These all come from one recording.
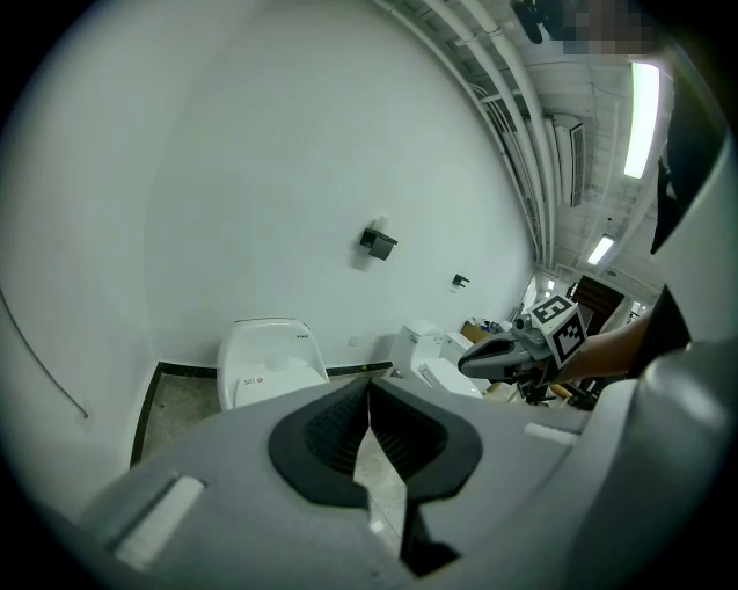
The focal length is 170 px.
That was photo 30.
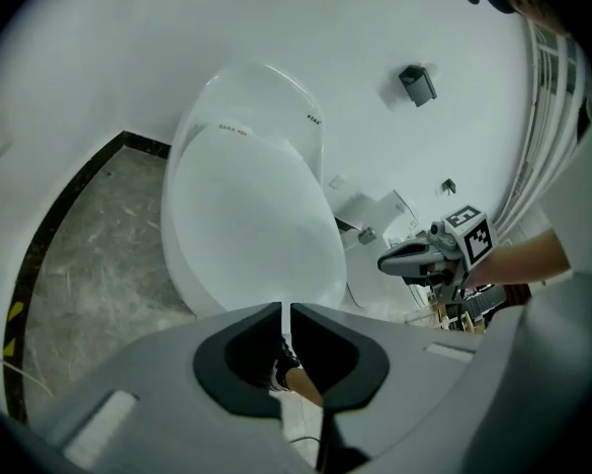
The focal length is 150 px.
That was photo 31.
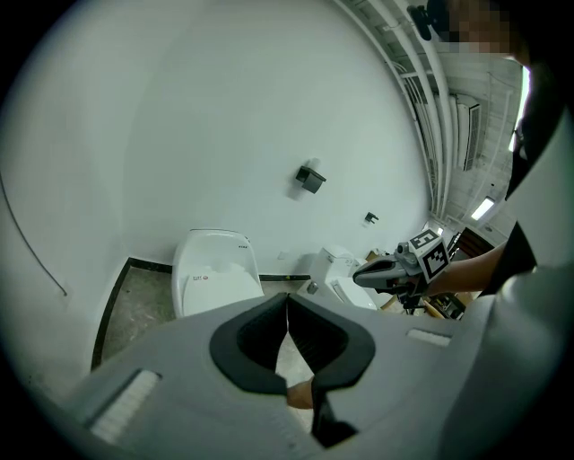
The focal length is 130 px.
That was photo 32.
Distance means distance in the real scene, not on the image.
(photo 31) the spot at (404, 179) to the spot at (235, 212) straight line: 129 cm
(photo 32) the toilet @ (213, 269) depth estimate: 62 cm
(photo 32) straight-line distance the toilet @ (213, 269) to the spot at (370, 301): 126 cm
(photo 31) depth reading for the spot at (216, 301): 15 cm
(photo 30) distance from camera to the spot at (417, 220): 113 cm
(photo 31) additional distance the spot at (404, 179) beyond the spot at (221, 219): 81 cm
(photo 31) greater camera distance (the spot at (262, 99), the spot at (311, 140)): the spot at (311, 140)
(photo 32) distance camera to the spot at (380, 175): 131 cm
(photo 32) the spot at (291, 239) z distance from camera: 121 cm
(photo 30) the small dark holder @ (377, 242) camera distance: 92 cm
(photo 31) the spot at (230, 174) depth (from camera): 23 cm
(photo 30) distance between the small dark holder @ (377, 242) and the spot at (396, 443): 92 cm
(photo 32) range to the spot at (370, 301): 101 cm
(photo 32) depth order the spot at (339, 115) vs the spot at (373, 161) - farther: the spot at (373, 161)
